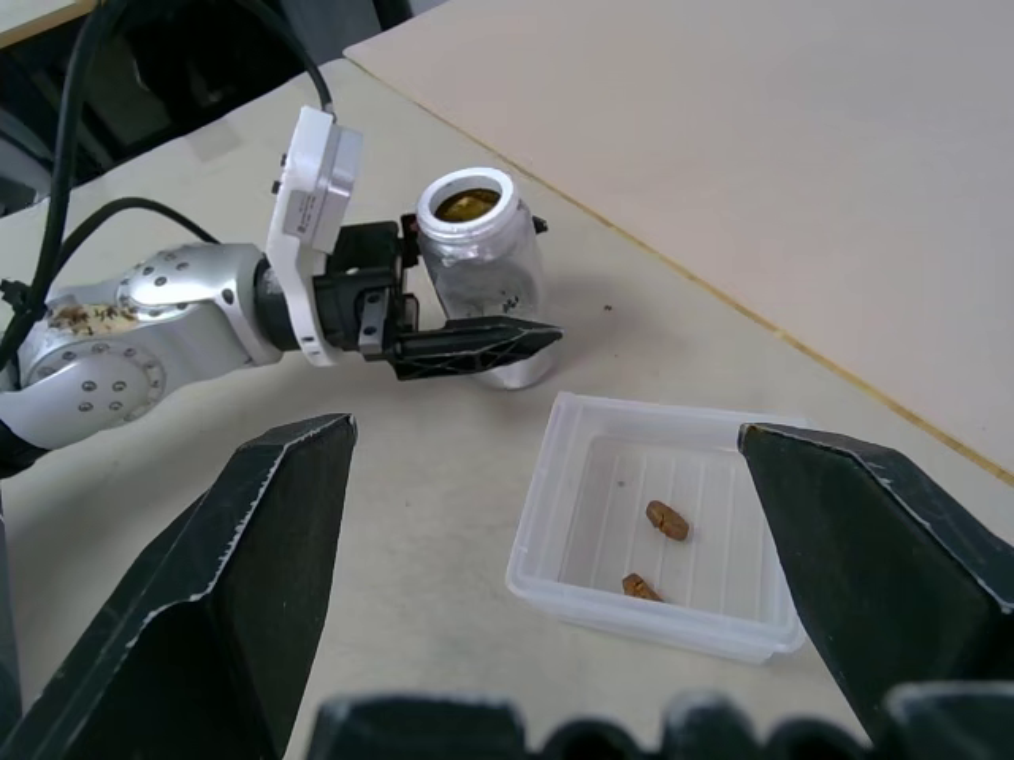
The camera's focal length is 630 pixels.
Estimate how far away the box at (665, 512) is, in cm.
27.2
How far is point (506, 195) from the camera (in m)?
0.28
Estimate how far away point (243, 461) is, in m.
0.07
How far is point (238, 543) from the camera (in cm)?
6.2
